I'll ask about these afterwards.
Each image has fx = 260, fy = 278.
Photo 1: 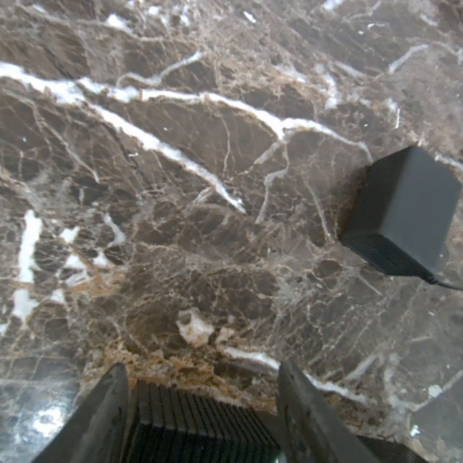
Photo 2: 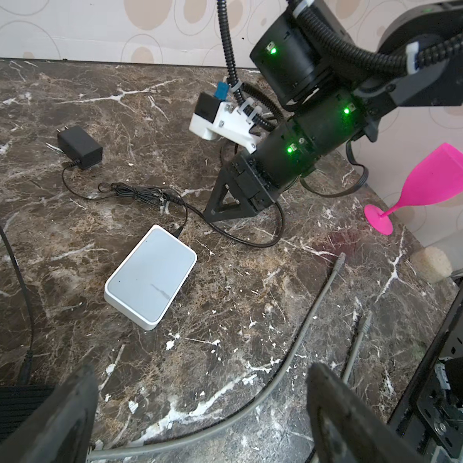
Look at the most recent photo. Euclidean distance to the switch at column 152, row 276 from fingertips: 0.21 metres
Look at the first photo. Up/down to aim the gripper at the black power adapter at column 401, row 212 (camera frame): up
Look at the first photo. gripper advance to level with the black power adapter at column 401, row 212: 0.04 metres
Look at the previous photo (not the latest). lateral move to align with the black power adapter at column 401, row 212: 0.09 metres right
